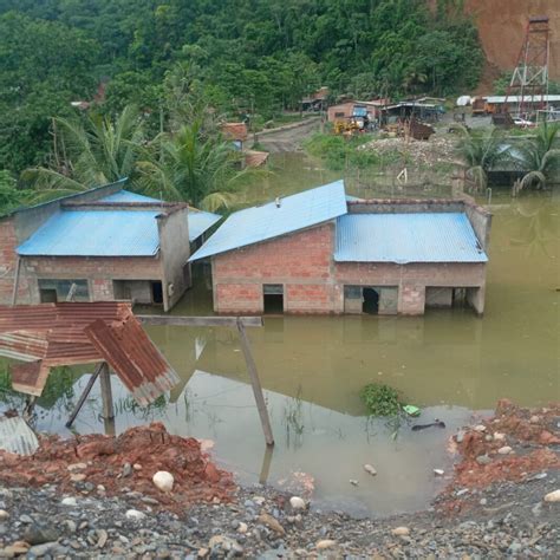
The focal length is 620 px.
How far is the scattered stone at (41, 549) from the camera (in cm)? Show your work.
Opposite edges: (27, 554), (58, 545)
True size ≈ 29.9 cm
Apparent size = √((58 - 27)² + (554 - 545)²) = 32 px
Depth = focal length · true size / apparent size = 620 · 29.9 / 32 = 579.3 cm
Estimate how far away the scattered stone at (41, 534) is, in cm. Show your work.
Opposite edges: (24, 533), (58, 537)
True size ≈ 32.6 cm
Apparent size = √((58 - 24)² + (537 - 533)²) = 34 px
Depth = focal length · true size / apparent size = 620 · 32.6 / 34 = 594.5 cm
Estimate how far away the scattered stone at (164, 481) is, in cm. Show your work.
Opposite edges: (152, 480), (174, 480)
True size ≈ 29.4 cm
Apparent size = 174 - 152 = 22 px
Depth = focal length · true size / apparent size = 620 · 29.4 / 22 = 828.5 cm
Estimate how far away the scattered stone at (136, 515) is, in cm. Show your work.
Opposite edges: (125, 512), (144, 518)
True size ≈ 22.6 cm
Apparent size = √((144 - 125)² + (518 - 512)²) = 20 px
Depth = focal length · true size / apparent size = 620 · 22.6 / 20 = 700.6 cm
